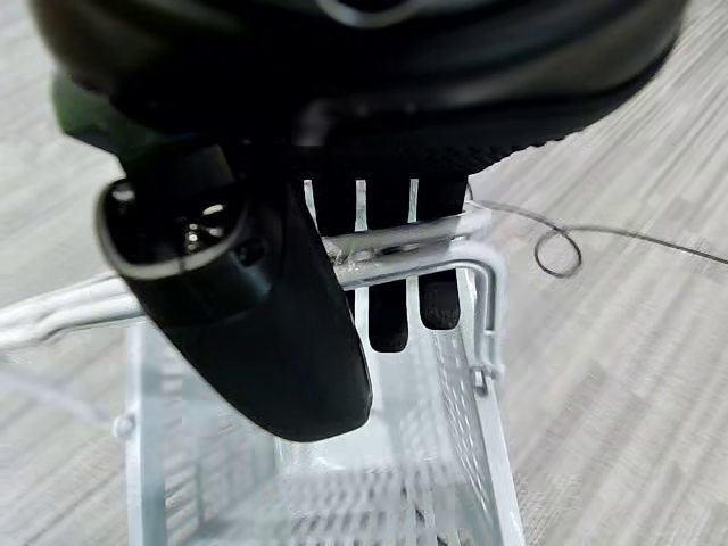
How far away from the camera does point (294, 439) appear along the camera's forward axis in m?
0.08

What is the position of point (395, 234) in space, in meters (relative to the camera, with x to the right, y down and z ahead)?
(0.010, -0.014, 0.101)

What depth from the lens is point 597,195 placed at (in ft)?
2.77

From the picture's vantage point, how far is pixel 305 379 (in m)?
0.07

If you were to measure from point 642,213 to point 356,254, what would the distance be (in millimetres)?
990

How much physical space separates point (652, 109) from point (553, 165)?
395 mm

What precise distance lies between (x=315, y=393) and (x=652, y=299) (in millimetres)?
926

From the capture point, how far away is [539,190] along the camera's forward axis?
85.3 centimetres

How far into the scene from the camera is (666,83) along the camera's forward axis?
1.02 meters

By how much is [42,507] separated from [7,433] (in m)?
0.16

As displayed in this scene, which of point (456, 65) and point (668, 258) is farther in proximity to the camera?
point (668, 258)

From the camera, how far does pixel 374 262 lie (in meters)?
0.10

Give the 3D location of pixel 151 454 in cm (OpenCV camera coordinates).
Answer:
(-14.6, 11.9, 23.7)

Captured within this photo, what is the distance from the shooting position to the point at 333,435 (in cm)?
8.5

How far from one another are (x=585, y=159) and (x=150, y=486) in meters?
1.08

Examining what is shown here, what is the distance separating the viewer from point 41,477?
585mm

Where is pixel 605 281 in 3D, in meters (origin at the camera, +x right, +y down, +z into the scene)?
(0.541, -0.003, 0.764)

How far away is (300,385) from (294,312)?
1.8cm

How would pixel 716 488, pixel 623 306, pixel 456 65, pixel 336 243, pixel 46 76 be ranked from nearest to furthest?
1. pixel 456 65
2. pixel 336 243
3. pixel 716 488
4. pixel 623 306
5. pixel 46 76

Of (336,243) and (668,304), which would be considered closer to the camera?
(336,243)

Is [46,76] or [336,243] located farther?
[46,76]

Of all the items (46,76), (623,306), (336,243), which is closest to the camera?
(336,243)

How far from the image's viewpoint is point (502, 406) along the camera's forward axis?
0.64 m
